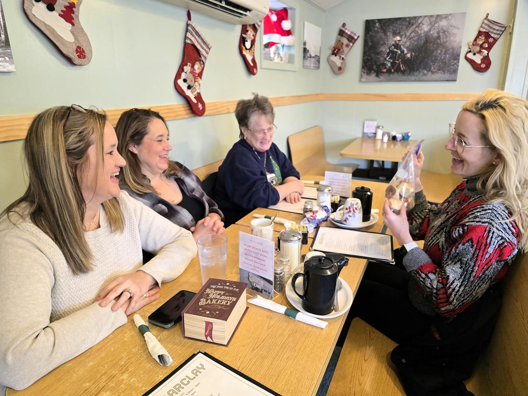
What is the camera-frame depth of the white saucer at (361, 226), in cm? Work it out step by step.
Opposite edges: (329, 218), (378, 220)
Real span across the view: about 22.9 cm
Span in pixels = sqrt((378 - 329)^2 + (220 - 218)^2) = 49 px
Focal length: about 330 px
Depth = focal length * real span / span in pixels = 330 * 22.9 / 49 = 154.2 cm
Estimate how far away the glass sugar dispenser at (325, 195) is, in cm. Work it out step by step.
Opposite edges: (324, 184), (322, 206)
Real span across the view: about 11.2 cm
Span in pixels = sqrt((324 - 322)^2 + (206 - 184)^2) = 22 px
Depth = focal length * real span / span in pixels = 330 * 11.2 / 22 = 168.0 cm
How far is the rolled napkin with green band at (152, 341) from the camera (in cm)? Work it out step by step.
Opposite edges: (132, 317), (168, 365)
Real span across the view: about 14.4 cm
Span in pixels = sqrt((168 - 132)^2 + (365 - 317)^2) = 60 px
Depth = focal length * real span / span in pixels = 330 * 14.4 / 60 = 79.2 cm
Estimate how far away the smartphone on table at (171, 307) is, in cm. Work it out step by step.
Opposite edges: (155, 325), (195, 293)
Real span across the view: about 14.5 cm
Span in pixels = sqrt((195 - 155)^2 + (325 - 293)^2) = 51 px
Depth = focal length * real span / span in pixels = 330 * 14.5 / 51 = 93.8 cm
